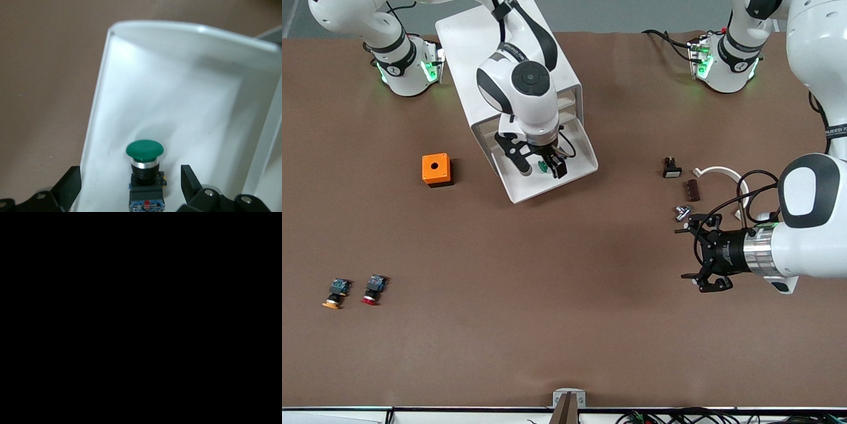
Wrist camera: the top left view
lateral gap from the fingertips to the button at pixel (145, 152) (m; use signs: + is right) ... 0.015
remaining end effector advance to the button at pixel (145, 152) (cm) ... 1.1
